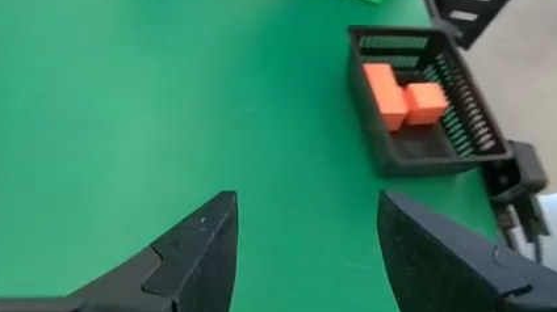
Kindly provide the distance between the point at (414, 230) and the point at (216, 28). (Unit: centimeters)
It's about 40cm.
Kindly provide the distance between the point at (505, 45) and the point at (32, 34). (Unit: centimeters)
It's about 193cm.
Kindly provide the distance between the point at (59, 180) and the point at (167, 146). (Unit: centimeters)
It's about 9cm.
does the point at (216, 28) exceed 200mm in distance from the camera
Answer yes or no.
yes
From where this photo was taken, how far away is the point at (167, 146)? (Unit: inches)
The depth is 14in.
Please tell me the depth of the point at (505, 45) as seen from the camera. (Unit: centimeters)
184cm from the camera.
